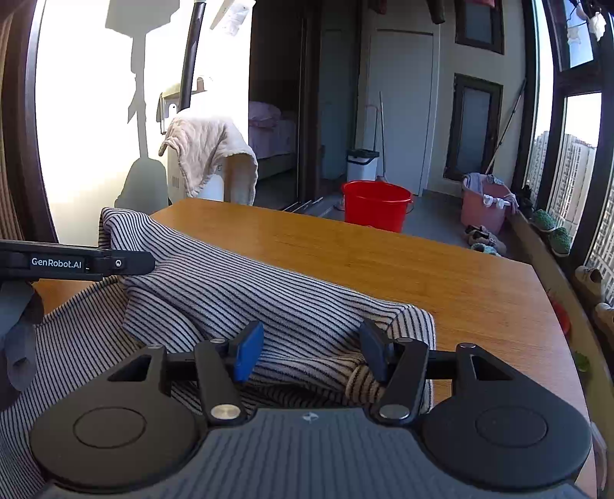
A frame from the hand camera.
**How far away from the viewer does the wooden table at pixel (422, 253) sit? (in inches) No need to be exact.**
13 inches.

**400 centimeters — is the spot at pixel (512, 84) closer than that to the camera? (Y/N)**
Y.

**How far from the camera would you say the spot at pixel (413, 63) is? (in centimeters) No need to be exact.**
187 centimeters.

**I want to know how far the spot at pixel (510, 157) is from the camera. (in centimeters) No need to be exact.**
188 centimeters.

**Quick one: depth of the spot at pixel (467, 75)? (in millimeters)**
1741 millimeters.

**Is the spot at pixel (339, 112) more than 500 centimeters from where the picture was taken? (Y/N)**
N.

